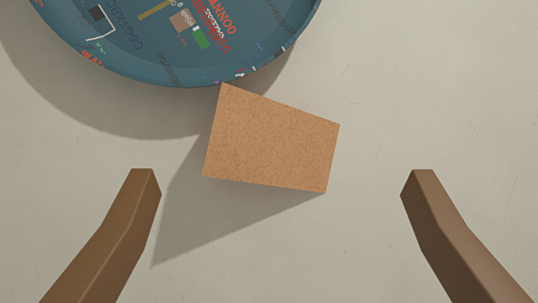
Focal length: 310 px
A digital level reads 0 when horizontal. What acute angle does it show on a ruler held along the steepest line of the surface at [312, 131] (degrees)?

29

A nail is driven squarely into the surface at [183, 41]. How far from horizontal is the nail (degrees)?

90

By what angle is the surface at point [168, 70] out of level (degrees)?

31

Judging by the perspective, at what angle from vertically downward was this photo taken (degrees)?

8

